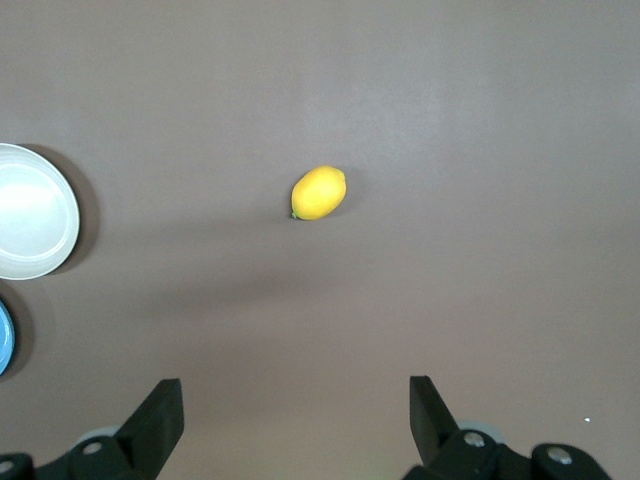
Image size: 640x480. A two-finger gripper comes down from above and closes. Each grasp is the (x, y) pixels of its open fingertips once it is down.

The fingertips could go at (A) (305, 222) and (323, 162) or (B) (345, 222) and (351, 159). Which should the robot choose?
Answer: A

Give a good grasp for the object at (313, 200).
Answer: [[287, 188], [349, 198]]

